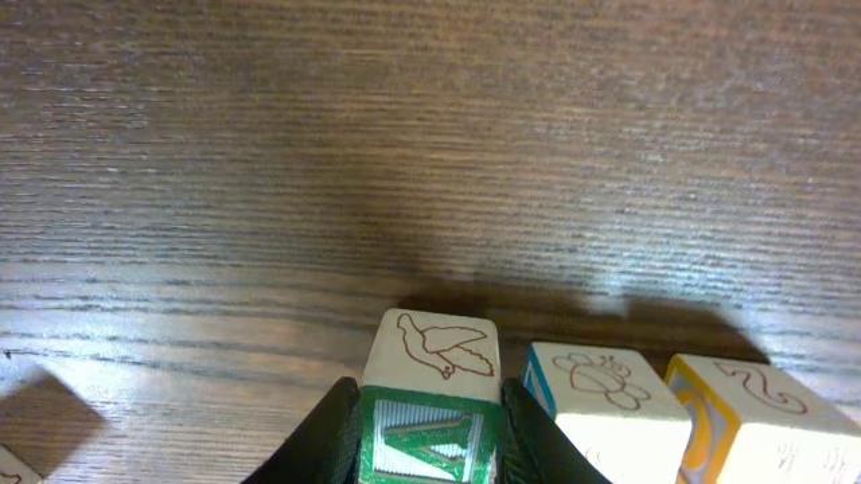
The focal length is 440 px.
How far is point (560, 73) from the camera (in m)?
0.10
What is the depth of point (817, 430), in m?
0.10
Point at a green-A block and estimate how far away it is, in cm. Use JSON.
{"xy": [428, 434], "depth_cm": 8.3}
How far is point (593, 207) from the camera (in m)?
0.11
